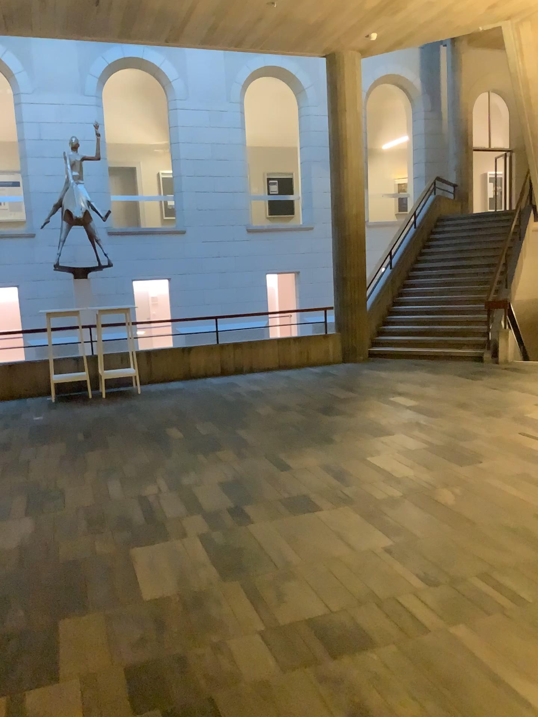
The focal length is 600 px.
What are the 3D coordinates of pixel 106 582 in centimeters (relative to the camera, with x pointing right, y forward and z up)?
(-82, 305, -119)

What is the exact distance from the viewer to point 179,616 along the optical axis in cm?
273

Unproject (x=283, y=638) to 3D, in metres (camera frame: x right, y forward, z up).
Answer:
(0.06, 2.53, -1.22)

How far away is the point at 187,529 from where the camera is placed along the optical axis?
11.9 feet

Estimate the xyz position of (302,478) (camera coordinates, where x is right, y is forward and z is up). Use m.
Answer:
(0.26, 4.39, -0.95)

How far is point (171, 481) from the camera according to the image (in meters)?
4.46

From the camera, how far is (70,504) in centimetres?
411

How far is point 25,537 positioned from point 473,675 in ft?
8.65

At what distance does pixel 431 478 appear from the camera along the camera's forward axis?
4262 millimetres

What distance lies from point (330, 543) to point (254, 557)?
1.46ft

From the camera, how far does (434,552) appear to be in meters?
3.22

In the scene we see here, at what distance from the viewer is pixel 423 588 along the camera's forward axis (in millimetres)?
2863

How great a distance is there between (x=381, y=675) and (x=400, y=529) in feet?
4.26

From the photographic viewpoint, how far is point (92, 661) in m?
2.44

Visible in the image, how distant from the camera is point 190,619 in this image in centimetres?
270
